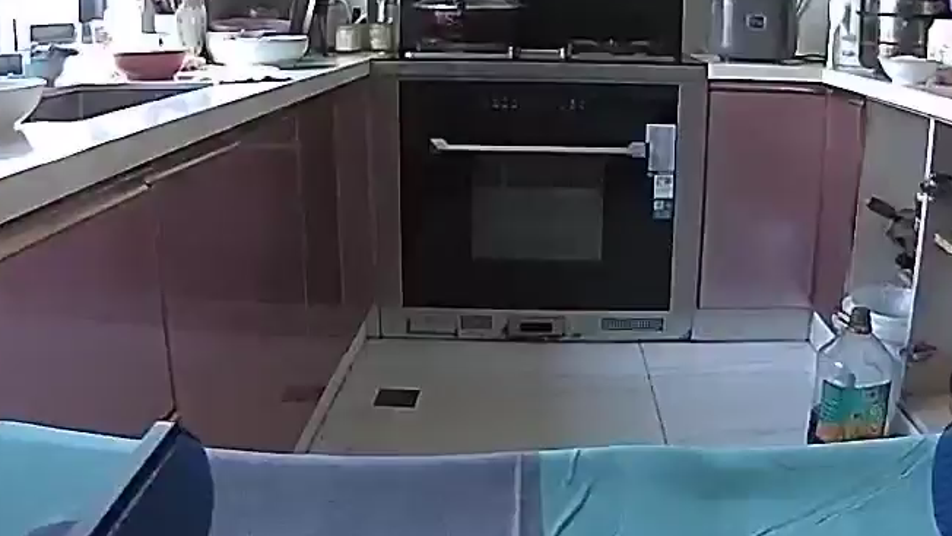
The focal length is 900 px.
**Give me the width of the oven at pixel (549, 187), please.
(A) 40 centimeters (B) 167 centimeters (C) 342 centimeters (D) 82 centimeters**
(D) 82 centimeters

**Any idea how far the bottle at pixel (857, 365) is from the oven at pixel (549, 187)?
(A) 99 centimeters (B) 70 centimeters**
(A) 99 centimeters

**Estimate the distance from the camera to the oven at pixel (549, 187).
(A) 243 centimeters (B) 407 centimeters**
(A) 243 centimeters

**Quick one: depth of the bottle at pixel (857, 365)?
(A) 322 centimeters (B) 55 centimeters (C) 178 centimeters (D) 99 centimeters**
(C) 178 centimeters

